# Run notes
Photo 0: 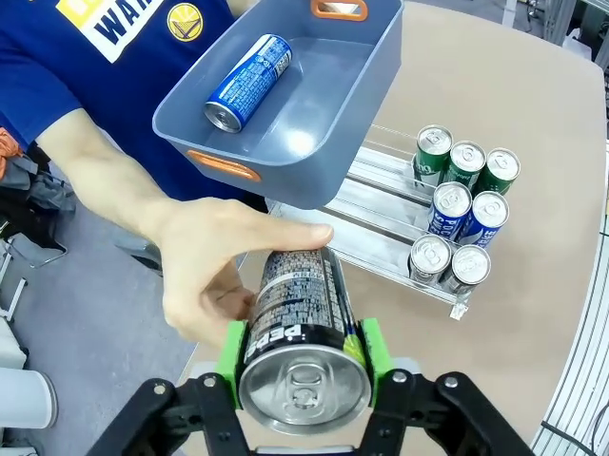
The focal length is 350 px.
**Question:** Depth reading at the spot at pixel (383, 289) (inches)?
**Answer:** 21.3 inches

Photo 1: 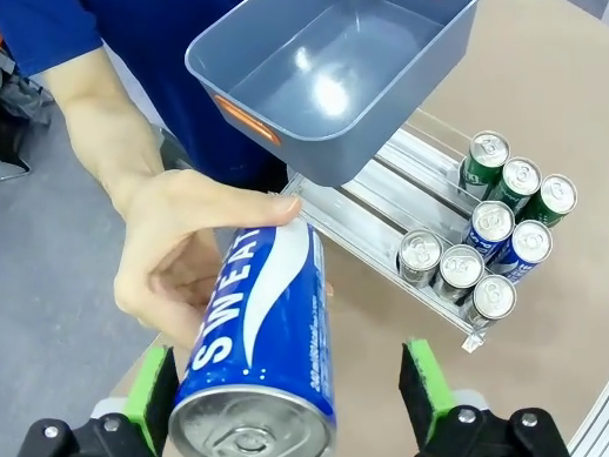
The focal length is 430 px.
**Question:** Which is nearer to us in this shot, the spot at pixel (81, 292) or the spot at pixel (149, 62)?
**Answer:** the spot at pixel (149, 62)

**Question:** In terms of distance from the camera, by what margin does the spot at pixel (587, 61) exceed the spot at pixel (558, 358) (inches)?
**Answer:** 5.4 inches

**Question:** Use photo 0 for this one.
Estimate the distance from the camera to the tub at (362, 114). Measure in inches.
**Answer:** 12.4 inches

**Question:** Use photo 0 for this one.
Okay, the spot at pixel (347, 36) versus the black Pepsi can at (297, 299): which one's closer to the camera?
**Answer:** the black Pepsi can at (297, 299)

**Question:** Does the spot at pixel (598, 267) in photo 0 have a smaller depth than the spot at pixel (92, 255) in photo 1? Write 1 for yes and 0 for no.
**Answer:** 1

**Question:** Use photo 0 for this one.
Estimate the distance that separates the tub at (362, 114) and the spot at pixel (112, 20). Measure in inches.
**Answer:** 13.4 inches

